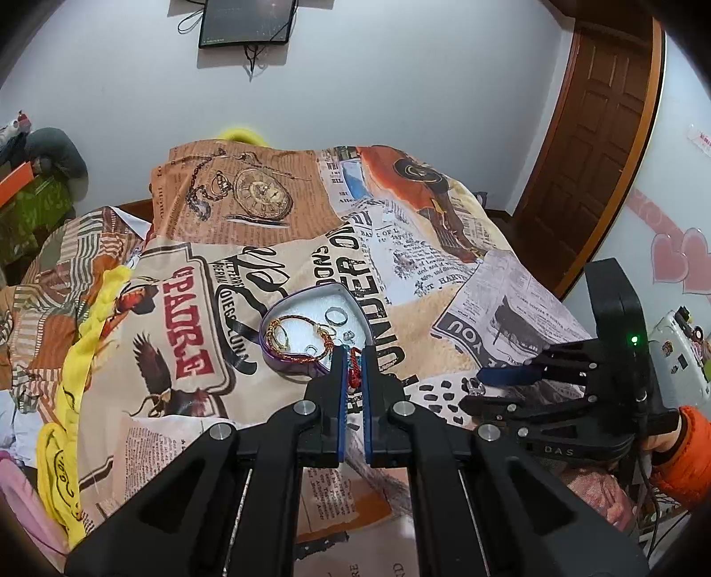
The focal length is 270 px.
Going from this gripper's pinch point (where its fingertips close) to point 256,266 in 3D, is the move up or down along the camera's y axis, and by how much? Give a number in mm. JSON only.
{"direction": "up", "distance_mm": 59}

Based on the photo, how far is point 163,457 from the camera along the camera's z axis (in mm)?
137

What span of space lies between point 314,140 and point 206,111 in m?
0.579

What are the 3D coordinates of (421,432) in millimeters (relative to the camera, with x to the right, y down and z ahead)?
(18, 41, 67)

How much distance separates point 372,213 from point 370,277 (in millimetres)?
162

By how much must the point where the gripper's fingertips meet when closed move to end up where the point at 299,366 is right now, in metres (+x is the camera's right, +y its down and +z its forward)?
(-0.048, 0.033, 0.090)

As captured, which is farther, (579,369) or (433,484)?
(579,369)

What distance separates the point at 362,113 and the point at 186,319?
1.366 metres

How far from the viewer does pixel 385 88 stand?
1136 millimetres

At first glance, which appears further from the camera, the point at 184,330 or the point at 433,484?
the point at 184,330

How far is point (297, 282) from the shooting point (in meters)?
0.296

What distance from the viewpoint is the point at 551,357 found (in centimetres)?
19.3

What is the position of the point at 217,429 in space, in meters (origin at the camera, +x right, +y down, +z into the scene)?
(-0.039, 0.041, 0.063)

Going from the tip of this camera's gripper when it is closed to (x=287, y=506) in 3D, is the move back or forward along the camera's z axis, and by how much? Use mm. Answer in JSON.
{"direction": "back", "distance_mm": 89}

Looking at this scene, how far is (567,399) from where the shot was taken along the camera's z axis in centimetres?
19.6

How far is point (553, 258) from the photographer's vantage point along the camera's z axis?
1640mm

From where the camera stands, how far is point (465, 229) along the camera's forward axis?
23.02 inches

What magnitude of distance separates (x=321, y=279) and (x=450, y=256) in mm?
205

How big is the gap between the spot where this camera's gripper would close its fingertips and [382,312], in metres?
0.170

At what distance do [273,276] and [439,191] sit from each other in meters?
0.517

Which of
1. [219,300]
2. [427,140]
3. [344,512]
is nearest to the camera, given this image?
[344,512]

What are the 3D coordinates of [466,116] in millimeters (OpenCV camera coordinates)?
(688, -1059, 1360)

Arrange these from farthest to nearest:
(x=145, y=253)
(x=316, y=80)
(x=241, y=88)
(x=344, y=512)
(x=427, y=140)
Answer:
(x=427, y=140) → (x=316, y=80) → (x=241, y=88) → (x=145, y=253) → (x=344, y=512)

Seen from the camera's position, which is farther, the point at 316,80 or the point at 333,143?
the point at 333,143

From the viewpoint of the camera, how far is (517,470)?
4.7 centimetres

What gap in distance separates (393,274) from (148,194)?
56.25 inches

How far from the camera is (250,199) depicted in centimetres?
47.4
